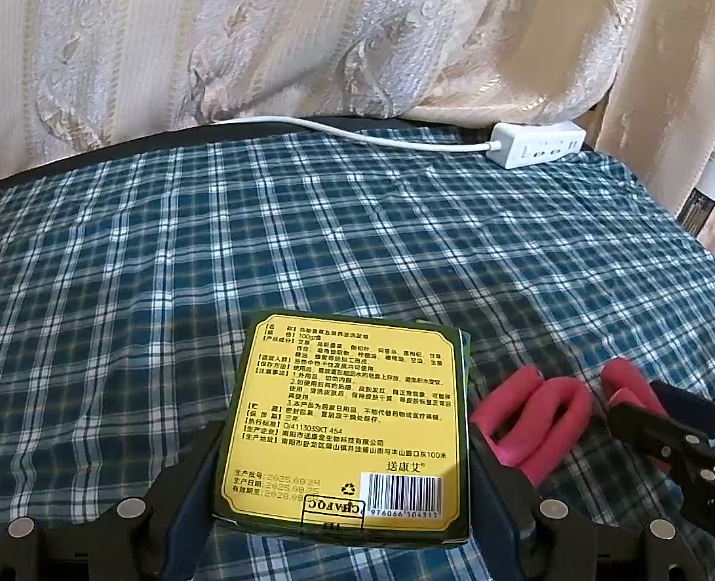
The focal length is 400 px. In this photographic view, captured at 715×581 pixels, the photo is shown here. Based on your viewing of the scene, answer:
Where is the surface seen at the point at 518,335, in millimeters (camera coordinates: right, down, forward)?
(96, 26, 227)

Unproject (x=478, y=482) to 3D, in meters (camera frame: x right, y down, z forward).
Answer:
(0.030, 0.046, 0.088)

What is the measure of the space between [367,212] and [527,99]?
0.828 feet

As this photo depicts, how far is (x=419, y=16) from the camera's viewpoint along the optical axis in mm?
302

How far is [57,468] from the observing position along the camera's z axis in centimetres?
13.1

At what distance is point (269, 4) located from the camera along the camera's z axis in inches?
12.20

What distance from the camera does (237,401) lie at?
100 mm

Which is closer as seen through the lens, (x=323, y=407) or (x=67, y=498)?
(x=323, y=407)

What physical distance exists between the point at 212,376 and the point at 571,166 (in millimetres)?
481

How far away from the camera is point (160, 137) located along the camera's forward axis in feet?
1.213

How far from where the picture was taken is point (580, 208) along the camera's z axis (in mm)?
367

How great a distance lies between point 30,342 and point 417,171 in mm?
337

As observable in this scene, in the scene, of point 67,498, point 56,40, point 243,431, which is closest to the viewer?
point 243,431

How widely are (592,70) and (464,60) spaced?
0.505 feet

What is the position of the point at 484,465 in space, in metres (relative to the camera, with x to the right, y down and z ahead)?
(0.032, 0.042, 0.089)

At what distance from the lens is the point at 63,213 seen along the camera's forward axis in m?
0.269

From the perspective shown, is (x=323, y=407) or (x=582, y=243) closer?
(x=323, y=407)

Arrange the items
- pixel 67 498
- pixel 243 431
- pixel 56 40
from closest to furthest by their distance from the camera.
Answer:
pixel 243 431
pixel 67 498
pixel 56 40

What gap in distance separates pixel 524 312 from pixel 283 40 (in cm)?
32.2

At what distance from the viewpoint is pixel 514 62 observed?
40.1cm

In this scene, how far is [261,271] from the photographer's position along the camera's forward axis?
24.1 centimetres

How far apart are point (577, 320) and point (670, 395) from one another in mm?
90

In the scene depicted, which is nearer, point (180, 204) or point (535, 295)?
point (535, 295)
